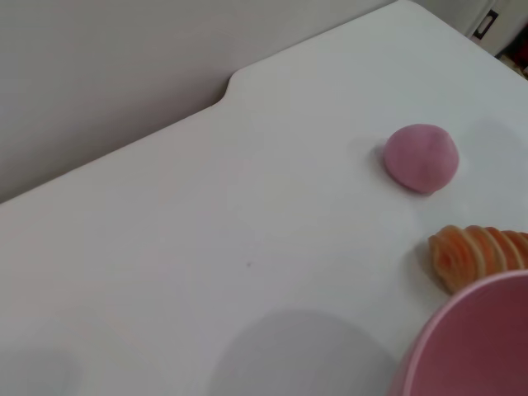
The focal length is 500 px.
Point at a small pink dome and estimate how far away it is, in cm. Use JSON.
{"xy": [421, 154], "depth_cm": 44.4}
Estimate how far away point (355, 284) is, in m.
0.379
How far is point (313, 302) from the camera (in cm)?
35.8
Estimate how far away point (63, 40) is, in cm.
31.1
